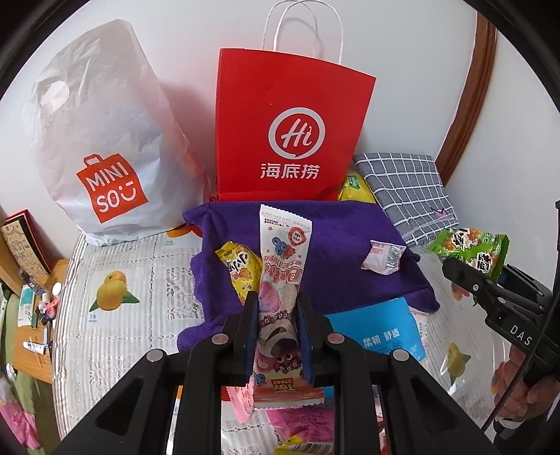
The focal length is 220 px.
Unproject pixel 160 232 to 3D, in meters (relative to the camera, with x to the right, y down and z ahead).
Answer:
(-0.191, -0.019, 0.318)

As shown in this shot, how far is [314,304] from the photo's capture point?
27.4 centimetres

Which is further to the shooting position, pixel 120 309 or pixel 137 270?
pixel 137 270

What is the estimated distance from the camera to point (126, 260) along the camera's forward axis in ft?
0.891

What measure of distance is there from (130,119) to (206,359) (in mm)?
238

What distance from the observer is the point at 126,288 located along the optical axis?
9.58 inches

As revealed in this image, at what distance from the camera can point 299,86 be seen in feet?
0.729

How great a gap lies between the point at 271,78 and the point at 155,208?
0.759 feet

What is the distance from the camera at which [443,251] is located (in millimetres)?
141

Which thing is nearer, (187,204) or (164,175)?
(164,175)

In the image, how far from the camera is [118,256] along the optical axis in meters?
0.274

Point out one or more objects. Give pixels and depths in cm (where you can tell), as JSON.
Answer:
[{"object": "red paper bag", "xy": [291, 130], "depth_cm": 27.0}, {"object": "yellow triangular snack", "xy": [240, 268], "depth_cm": 24.4}, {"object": "white plastic shopping bag", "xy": [98, 140]}, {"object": "wooden bedside shelf", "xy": [36, 365]}, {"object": "purple towel", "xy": [333, 242], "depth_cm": 35.6}]

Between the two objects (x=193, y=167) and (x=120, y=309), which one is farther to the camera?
(x=193, y=167)

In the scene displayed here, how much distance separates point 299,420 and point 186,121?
44.6 cm

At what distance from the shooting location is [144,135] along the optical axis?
186 millimetres

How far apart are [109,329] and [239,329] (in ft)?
0.804

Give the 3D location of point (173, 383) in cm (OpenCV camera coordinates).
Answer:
(-3.8, 5.2, 6.0)

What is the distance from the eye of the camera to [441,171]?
53.9cm
